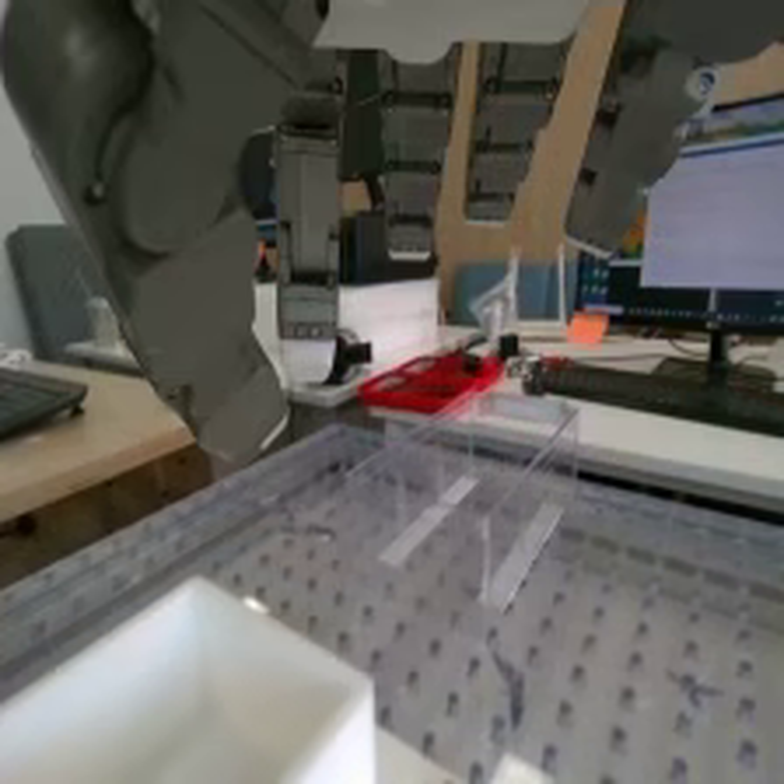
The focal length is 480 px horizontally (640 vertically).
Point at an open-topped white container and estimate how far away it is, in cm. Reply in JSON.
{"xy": [197, 687], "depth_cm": 22.4}
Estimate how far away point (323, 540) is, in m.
0.381
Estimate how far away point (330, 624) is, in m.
0.296
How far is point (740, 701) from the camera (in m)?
0.235
